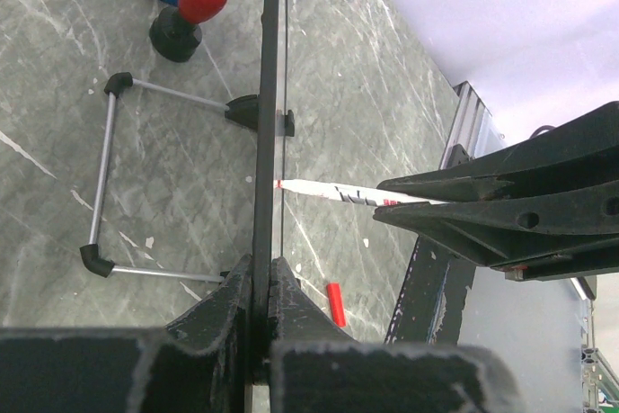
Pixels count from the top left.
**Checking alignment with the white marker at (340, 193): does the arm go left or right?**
right

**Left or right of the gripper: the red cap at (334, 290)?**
right

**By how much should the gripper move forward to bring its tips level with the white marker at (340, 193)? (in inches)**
2.9 inches

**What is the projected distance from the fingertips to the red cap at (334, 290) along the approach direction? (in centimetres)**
10.4 centimetres

